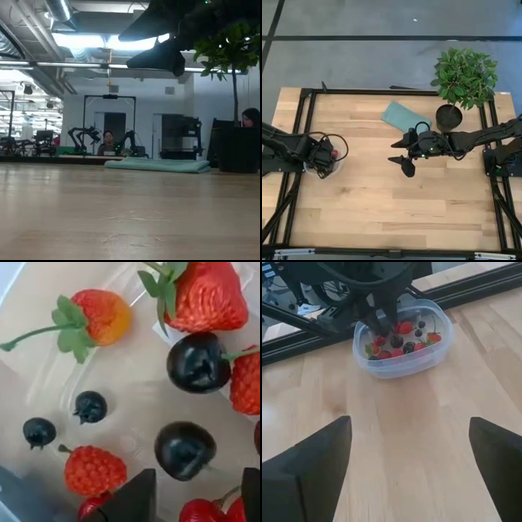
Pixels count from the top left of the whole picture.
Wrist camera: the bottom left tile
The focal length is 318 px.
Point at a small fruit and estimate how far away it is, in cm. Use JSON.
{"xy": [184, 448], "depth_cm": 13.6}
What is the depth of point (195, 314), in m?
0.116
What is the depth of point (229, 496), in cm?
15.8
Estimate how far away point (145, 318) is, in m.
0.148
